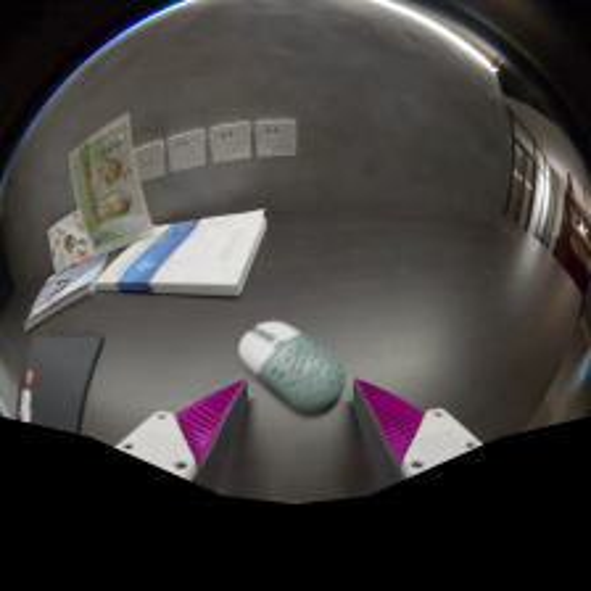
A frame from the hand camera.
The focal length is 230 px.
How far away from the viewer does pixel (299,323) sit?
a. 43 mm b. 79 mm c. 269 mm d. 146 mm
c
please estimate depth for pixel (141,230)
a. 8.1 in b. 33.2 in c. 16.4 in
c
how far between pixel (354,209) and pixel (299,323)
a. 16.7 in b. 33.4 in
a
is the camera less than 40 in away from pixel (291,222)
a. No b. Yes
b
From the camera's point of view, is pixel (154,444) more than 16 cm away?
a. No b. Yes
a
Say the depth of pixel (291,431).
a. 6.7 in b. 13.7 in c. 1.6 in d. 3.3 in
a
